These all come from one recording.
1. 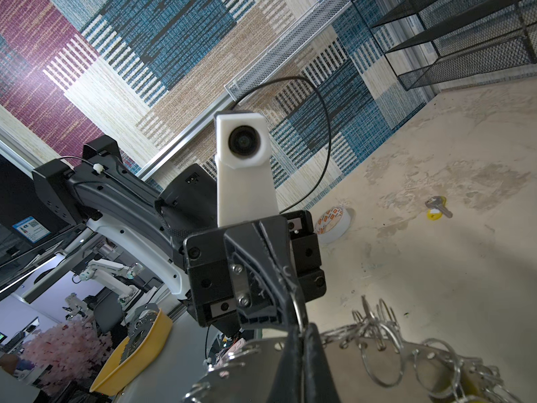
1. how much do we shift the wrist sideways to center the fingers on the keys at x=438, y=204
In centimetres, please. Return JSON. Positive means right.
{"right_cm": 22.4}
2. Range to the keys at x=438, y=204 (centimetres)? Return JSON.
{"value_cm": 36.6}
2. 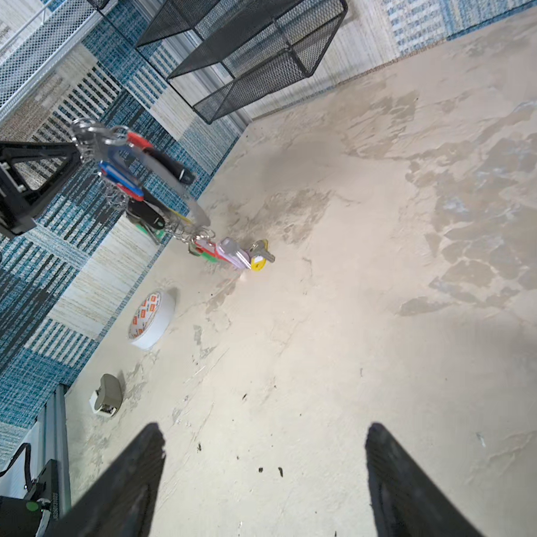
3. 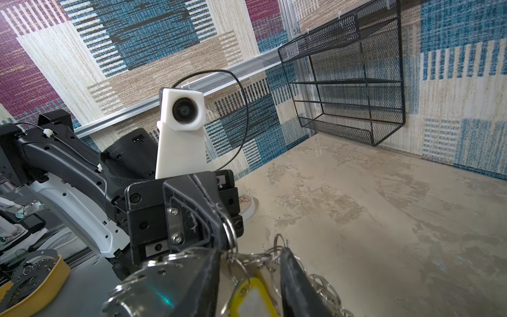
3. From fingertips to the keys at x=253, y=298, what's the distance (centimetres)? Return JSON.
{"value_cm": 2.0}
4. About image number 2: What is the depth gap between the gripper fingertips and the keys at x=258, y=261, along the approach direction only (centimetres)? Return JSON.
{"value_cm": 29.2}
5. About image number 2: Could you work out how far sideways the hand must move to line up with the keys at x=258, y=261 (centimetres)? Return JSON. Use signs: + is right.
{"right_cm": -0.3}
